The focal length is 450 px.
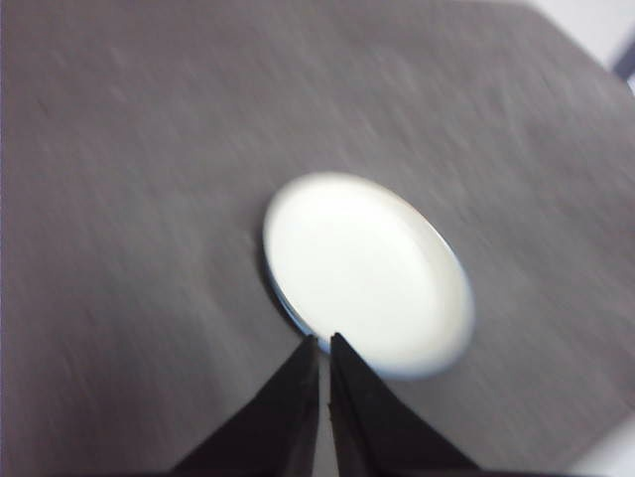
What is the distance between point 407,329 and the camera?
0.42 m

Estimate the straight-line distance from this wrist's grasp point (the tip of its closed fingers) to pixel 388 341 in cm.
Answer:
29.9

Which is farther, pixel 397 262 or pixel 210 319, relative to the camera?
pixel 397 262

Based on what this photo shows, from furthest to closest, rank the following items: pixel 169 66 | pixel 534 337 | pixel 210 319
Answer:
pixel 169 66 > pixel 534 337 > pixel 210 319

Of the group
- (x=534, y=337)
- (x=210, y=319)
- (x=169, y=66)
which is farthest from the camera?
(x=169, y=66)

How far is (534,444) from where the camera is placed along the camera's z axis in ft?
1.28

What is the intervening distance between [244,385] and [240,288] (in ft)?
0.29

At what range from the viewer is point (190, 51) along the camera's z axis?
609 millimetres

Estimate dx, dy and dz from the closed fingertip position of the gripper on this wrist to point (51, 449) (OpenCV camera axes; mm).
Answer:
(-180, 108, 172)

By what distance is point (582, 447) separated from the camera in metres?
0.40

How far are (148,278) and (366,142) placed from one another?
0.33 m

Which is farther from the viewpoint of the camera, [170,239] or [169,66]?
[169,66]

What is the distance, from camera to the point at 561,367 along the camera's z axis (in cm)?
45.2

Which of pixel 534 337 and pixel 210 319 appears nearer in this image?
pixel 210 319

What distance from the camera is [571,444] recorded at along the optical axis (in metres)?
0.40

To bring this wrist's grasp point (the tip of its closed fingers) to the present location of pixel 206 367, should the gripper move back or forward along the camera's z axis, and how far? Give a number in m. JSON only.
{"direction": "forward", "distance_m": 0.231}

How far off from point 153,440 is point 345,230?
26.5cm

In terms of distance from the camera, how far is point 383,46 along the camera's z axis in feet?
2.51

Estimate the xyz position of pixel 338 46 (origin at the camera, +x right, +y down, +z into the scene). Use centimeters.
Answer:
(2.2, -30.8, 72.4)

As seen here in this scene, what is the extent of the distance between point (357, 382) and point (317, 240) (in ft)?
1.22

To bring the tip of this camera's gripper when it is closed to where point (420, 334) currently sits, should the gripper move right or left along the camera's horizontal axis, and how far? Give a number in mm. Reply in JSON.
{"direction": "right", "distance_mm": 88}

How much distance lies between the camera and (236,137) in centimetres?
53.0

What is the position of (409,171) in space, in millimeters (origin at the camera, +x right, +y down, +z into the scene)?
(108, -87, 577)

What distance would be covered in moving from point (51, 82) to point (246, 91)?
0.723 feet

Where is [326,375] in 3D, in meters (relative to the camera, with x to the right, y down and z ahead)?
(0.001, 0.114, 0.378)

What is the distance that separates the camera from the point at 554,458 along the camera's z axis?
388 millimetres

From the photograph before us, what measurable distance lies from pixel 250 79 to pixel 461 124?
1.043ft
